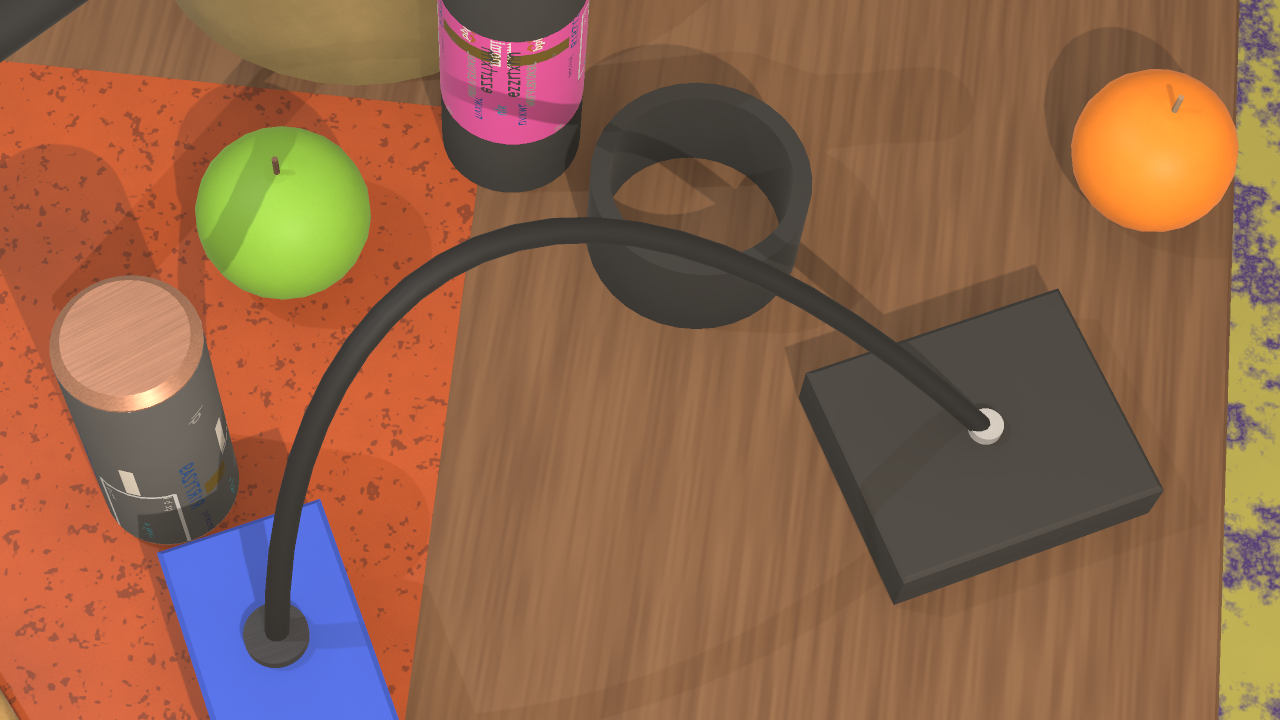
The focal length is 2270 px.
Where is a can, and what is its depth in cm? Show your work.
Pixel: (147, 407)
Opposite edges: (77, 428), (218, 392)
Apparent size = sqrt((218 - 77)^2 + (428 - 392)^2) = 146 px
True size: about 5.1 cm
Depth = focal length * true size / apparent size = 2270 * 5.1 / 146 = 79.3 cm
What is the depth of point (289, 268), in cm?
90.2
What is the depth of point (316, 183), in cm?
90.0
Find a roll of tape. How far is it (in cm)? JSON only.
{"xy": [712, 137], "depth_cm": 97.2}
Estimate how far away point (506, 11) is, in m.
0.854
